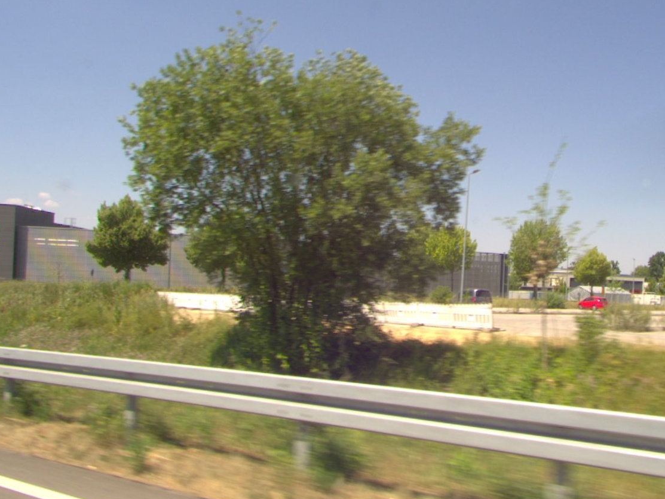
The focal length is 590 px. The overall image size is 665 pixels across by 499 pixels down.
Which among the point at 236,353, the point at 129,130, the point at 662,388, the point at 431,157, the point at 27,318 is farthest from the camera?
the point at 27,318

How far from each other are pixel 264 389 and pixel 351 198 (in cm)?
480

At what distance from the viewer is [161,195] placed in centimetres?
1524

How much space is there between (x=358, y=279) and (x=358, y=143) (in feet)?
11.0

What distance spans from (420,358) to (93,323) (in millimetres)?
12771

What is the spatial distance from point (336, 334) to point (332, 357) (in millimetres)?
630

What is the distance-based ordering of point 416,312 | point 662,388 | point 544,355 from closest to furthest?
point 662,388 → point 544,355 → point 416,312

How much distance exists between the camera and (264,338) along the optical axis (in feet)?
45.4

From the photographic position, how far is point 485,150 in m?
14.0

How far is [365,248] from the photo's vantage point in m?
14.2

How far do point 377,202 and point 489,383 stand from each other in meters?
4.50

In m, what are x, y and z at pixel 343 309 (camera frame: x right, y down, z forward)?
(0.29, 1.34, 13.72)

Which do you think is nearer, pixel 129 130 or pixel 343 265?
pixel 343 265

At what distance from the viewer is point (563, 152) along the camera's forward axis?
39.0 feet

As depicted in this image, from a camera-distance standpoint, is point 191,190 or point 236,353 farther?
point 191,190

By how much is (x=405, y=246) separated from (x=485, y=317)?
527 inches

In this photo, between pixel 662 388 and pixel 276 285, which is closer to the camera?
pixel 662 388

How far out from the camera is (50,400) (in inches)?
303

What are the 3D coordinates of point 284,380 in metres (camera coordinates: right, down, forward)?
(-1.11, 2.98, 14.09)

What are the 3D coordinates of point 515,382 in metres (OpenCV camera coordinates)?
(3.73, 2.63, 11.54)

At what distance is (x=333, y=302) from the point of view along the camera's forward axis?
13.5 m

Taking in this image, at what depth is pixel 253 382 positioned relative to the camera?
14845 millimetres

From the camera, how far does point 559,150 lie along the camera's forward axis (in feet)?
38.8
